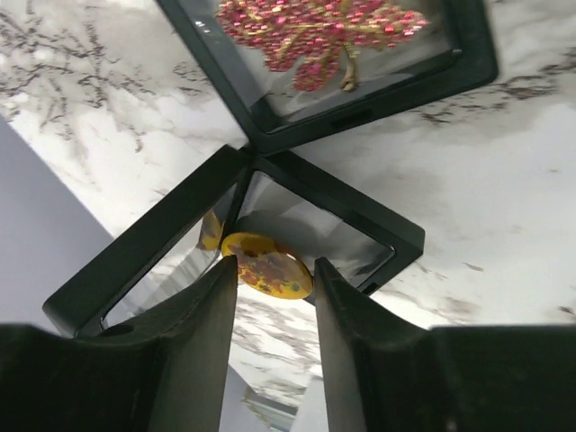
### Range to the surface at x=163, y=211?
about 109mm

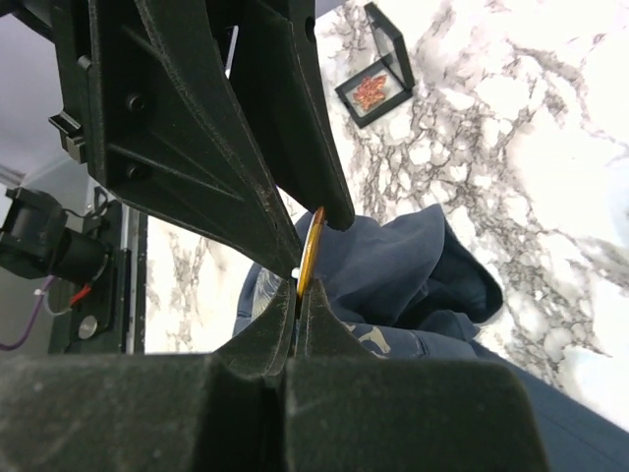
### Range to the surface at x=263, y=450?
about 56mm

